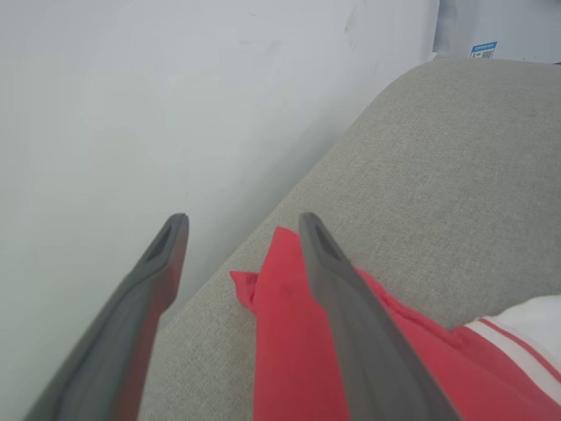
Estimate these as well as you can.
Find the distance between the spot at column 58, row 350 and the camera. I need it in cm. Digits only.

33.3

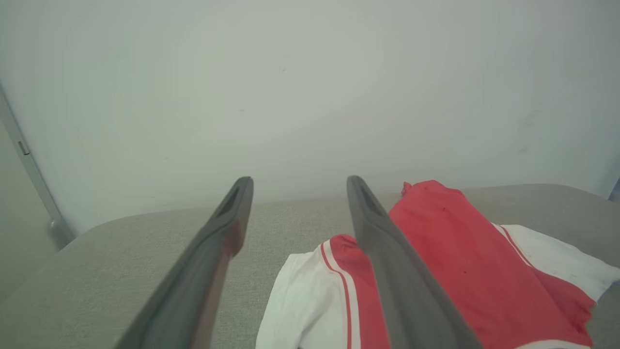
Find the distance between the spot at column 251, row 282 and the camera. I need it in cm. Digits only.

29.0

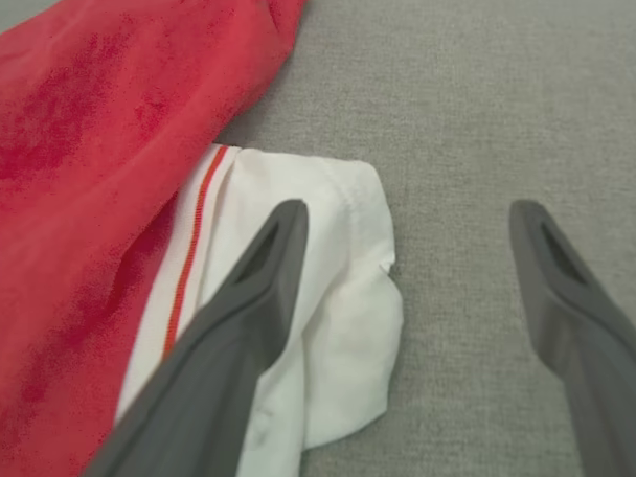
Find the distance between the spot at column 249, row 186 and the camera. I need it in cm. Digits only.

18.6

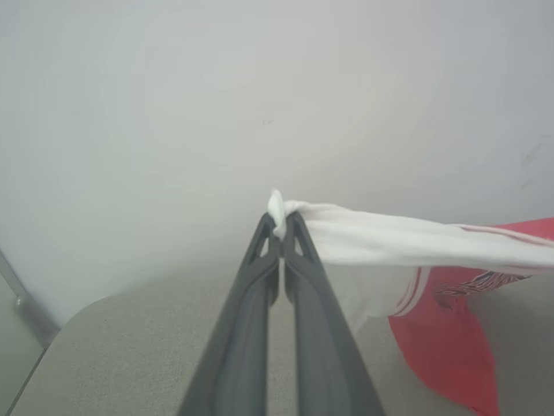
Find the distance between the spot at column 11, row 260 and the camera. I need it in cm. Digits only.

68.8

